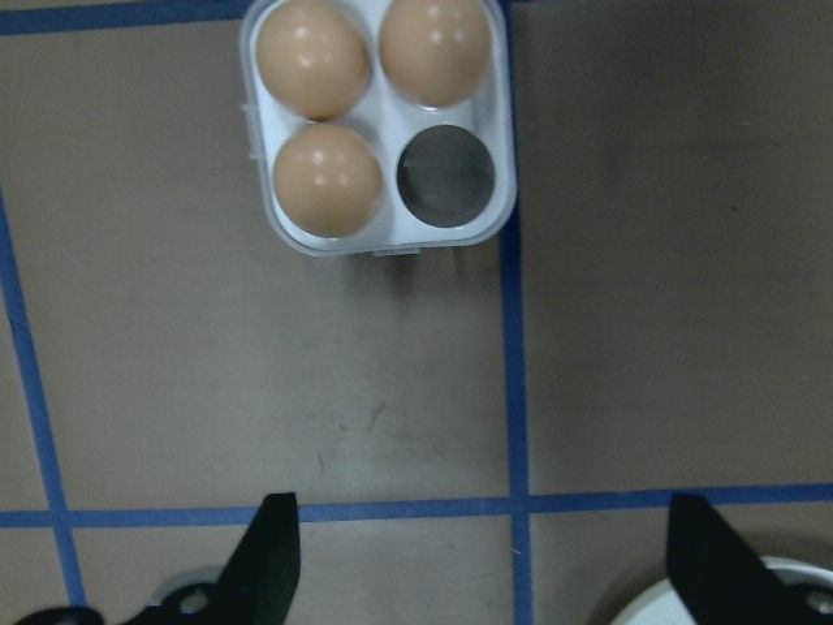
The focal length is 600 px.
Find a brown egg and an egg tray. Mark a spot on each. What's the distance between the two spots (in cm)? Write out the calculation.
Brown egg: at (328, 175), depth ≈ 23.0 cm
Egg tray: at (388, 120), depth ≈ 24.6 cm
Offset in the image plane ≈ 3.4 cm
Depth offset = 24.6 - 23.0 = 1.6 cm
Total distance = sqrt(offset in the image plane^2 + depth offset^2) = sqrt(3.4^2 + 1.6^2) = 3.8 cm
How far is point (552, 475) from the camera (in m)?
0.32
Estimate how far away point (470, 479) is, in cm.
32.4
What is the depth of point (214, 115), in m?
0.29
